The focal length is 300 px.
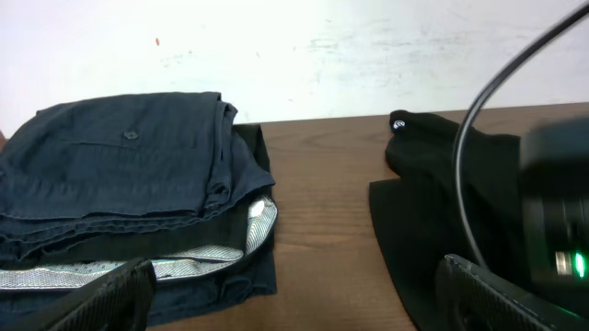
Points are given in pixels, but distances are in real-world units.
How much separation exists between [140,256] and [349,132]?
0.401 metres

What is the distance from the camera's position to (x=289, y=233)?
33.7cm

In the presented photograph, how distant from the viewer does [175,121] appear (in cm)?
34.0

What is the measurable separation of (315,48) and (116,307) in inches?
20.82

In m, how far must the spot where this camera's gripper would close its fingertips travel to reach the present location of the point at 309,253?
0.224

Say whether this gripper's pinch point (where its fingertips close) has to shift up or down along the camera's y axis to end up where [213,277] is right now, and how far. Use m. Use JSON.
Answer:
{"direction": "down", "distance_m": 0.062}

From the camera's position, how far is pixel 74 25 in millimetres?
491

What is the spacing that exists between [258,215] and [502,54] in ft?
1.860

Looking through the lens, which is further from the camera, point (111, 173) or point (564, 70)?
point (564, 70)

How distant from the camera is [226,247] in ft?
0.795

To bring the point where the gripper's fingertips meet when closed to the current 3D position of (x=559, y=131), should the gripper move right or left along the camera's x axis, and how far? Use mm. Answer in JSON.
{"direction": "right", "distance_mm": 95}

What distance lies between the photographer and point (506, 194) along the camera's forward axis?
1.184ft

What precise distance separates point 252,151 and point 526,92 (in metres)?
0.584

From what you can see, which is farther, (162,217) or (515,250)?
(515,250)

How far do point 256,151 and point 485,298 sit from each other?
0.345m

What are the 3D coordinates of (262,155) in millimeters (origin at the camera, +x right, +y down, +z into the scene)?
(-48, -14, 419)

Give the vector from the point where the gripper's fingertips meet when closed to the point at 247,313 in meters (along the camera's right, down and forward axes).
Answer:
(-0.042, 0.094, 0.161)

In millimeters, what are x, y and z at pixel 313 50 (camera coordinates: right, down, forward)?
(29, -209, 537)

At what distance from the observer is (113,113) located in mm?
343

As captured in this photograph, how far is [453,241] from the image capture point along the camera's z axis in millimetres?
310

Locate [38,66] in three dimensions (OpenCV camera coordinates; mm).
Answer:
(-456, -175, 521)

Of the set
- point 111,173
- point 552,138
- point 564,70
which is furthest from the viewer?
point 564,70

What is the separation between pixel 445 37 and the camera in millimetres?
539

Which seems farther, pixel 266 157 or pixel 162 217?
pixel 266 157

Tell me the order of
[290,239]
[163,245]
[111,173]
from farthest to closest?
[290,239] > [111,173] > [163,245]

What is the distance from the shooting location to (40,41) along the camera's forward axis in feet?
1.643

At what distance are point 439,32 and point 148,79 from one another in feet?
1.756
